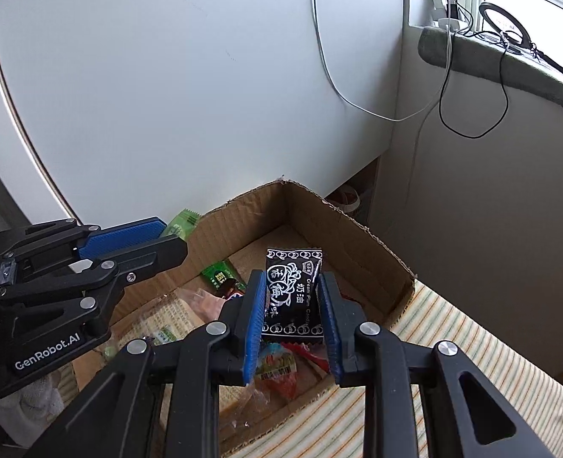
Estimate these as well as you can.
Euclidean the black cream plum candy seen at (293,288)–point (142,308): 19.6 cm
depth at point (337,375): 7.0 cm
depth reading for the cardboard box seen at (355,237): 21.3 cm
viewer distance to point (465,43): 29.9 cm
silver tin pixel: Not in this picture
